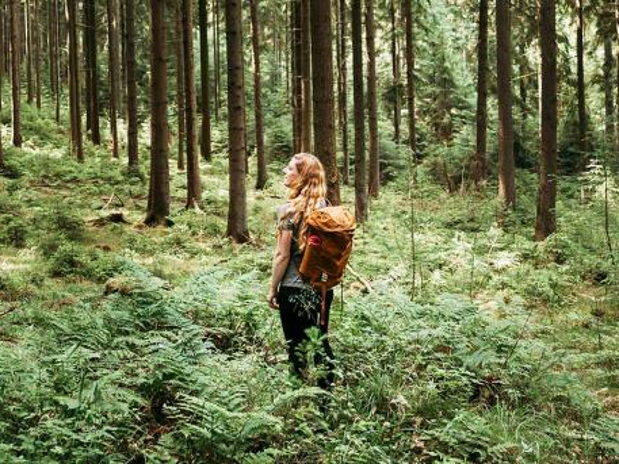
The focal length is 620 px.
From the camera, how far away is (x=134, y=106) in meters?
22.8

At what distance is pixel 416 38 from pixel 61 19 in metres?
37.0

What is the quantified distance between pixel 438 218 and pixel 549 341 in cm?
1099

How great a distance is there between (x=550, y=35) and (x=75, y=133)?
60.8 feet

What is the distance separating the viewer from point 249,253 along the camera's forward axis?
1302 cm

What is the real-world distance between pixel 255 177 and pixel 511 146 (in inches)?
517

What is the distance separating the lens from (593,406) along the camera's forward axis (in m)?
6.04

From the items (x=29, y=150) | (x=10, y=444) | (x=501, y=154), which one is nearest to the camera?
(x=10, y=444)

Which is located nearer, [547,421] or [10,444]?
[10,444]

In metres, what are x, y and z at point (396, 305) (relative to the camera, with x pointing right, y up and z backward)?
(1.04, -0.88, -7.45)

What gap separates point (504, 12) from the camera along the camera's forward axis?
17.4m

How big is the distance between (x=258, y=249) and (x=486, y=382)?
8543 mm

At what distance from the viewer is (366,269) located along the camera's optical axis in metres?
11.9

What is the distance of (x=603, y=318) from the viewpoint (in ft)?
31.6

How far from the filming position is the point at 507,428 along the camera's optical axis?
5.20 metres

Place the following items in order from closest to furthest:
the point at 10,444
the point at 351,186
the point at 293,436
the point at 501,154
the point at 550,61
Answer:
the point at 10,444 → the point at 293,436 → the point at 550,61 → the point at 501,154 → the point at 351,186

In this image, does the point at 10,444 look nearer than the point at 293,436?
Yes

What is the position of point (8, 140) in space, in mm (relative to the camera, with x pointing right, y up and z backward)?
(-12507, 3831, -25185)

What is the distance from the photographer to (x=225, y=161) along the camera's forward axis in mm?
29248

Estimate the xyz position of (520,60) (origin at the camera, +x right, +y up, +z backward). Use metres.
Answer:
(8.50, 6.93, -25.14)

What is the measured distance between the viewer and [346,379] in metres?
5.88

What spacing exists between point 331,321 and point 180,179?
17353mm

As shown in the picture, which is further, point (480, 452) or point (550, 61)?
point (550, 61)
